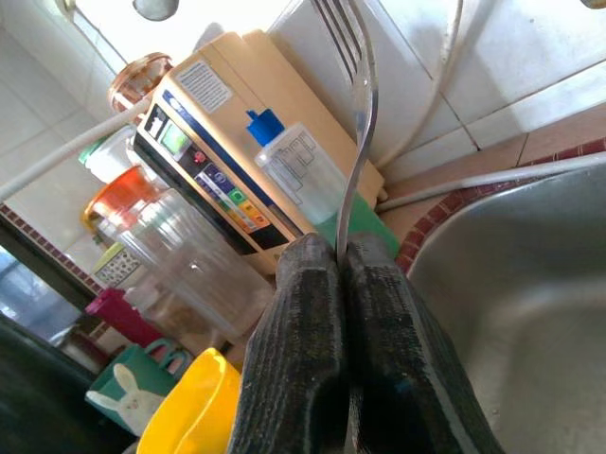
### Looking at this photo, is point [441, 41] or point [221, 323] farther from where the picture was taken?
A: point [221, 323] B: point [441, 41]
A

### For this photo, is point [482, 111] or point [569, 384] closer to the camera?
A: point [569, 384] B: point [482, 111]
A

### Not the pixel distance, the real one: how far is point [36, 389] from point [569, 384]?
A: 113.6 cm B: 222.9 cm C: 437.2 cm D: 57.9 cm
D

### How far is point [482, 111] from point [221, 323]?
A: 38.3 cm B: 67.5 cm
A

### distance from camera to point [36, 389]?
A: 46.6 cm B: 24.4 cm
A

### How much is the distance from point [441, 41] to point [185, 99]?
A: 18.8 cm B: 26.5 cm C: 13.3 cm
B

### Work out how far point [185, 99] is from the camera's viewpoint.
A: 37.9 cm B: 26.8 cm
A

